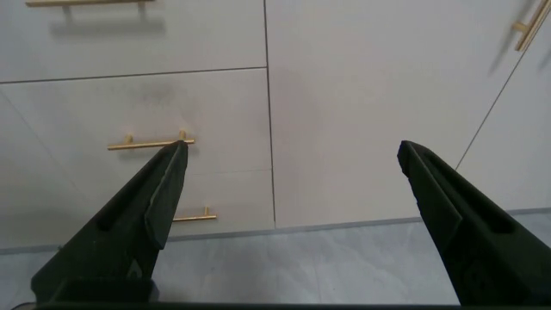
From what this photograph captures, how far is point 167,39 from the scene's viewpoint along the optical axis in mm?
378

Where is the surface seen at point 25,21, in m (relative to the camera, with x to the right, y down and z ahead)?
(-0.315, -0.170, 0.350)

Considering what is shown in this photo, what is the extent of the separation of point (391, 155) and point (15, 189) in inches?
30.71

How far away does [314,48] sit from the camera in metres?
0.403

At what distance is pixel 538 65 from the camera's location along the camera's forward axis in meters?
0.442

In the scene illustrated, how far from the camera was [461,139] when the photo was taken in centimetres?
56.1

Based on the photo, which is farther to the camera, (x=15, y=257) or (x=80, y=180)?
(x=15, y=257)

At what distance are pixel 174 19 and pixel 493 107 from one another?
0.558m

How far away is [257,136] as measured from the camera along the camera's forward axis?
0.512 metres

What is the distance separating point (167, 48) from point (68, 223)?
549 millimetres

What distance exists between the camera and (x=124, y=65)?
0.399 m

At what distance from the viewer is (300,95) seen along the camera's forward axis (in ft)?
1.502

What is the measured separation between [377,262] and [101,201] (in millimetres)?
702

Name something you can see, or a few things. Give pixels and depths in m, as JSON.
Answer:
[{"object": "drawers", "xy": [129, 103], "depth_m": 0.444}]

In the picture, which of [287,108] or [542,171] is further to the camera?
[542,171]

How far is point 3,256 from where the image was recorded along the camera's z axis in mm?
801

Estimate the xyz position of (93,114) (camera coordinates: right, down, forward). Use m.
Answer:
(-0.295, -0.067, 0.451)

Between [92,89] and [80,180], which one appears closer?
[92,89]
